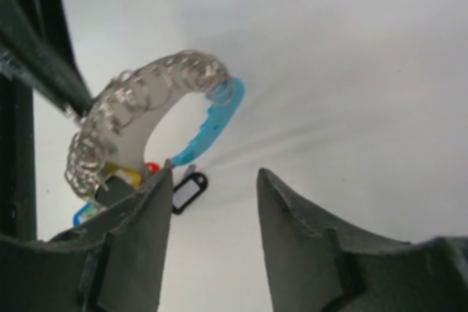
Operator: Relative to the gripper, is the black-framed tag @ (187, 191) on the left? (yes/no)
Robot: Yes
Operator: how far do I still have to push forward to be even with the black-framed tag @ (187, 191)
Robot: Something like 0.072 m.
